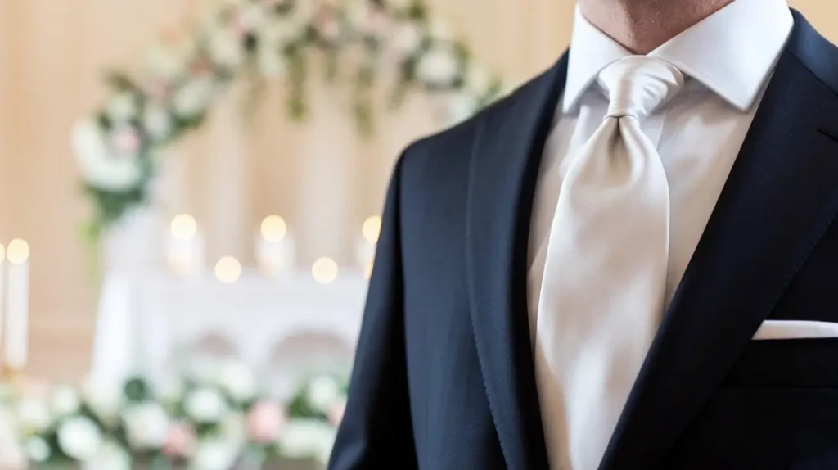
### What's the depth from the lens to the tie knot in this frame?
118.2 centimeters

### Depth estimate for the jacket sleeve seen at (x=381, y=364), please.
126.4 centimeters

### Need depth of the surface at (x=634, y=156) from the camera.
116.3 centimeters

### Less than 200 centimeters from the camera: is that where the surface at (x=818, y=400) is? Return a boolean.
True

